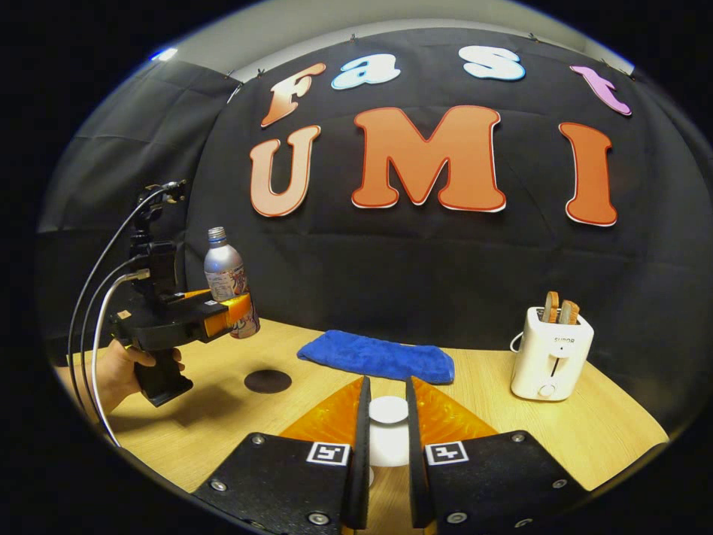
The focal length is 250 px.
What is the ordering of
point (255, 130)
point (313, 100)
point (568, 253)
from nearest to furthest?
point (568, 253) → point (313, 100) → point (255, 130)

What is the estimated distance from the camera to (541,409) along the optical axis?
8.53 inches

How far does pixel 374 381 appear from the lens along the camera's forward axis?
15.31 inches

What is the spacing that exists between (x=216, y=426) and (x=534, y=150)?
0.774m

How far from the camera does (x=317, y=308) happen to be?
2.064 ft

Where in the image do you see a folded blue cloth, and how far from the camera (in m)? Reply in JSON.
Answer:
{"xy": [379, 357], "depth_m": 0.453}

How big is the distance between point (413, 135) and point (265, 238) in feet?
1.639

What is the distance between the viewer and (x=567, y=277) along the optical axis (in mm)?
345

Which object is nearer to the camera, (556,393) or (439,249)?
(556,393)

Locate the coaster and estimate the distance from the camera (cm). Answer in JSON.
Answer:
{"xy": [268, 381], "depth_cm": 36.9}

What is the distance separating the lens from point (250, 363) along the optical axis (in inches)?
17.02

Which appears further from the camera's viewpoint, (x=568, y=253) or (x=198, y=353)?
(x=198, y=353)

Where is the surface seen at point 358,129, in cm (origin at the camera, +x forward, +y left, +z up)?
(50.0, 0.7, 38.5)

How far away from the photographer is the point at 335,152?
536mm

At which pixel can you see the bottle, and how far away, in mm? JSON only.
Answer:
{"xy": [225, 272], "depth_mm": 289}

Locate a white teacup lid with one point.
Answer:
(388, 411)

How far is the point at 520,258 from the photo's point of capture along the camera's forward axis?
1.290 feet

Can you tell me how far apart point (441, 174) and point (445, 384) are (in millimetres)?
464

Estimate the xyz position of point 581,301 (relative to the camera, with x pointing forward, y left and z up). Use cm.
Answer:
(33.3, -47.5, -7.9)

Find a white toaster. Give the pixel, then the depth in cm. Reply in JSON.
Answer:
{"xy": [550, 351], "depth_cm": 22.4}

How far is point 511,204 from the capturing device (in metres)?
0.379

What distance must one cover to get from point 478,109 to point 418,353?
62.5 centimetres
